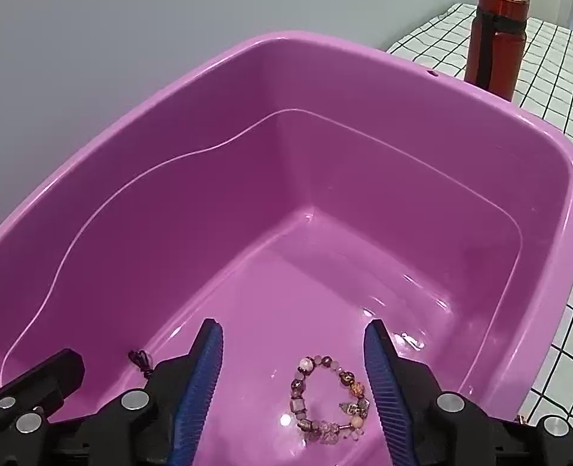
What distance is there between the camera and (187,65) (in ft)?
1.054

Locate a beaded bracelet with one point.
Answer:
(329,401)

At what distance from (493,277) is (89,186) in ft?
0.902

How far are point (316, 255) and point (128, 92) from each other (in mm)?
231

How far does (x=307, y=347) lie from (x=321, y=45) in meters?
0.236

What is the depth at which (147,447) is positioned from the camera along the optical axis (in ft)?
0.208

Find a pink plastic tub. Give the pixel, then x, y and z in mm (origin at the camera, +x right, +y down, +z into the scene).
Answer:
(559, 221), at (117, -6, 126)

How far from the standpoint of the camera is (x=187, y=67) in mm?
322

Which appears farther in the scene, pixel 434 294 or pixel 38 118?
pixel 434 294

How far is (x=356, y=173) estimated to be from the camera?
29.4 cm

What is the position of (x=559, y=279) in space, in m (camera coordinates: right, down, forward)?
(0.102, 0.016, 0.109)

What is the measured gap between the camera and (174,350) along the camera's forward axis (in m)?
0.310

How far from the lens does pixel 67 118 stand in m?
0.257

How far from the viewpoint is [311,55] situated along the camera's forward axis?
24.2 centimetres

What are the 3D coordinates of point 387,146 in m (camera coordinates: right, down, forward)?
(0.072, -0.062, 0.251)

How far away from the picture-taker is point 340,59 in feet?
0.751

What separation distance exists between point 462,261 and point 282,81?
196 mm

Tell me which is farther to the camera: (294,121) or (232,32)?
(232,32)

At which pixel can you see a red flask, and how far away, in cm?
(498, 38), 33.4 cm

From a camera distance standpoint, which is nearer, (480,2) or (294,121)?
(294,121)
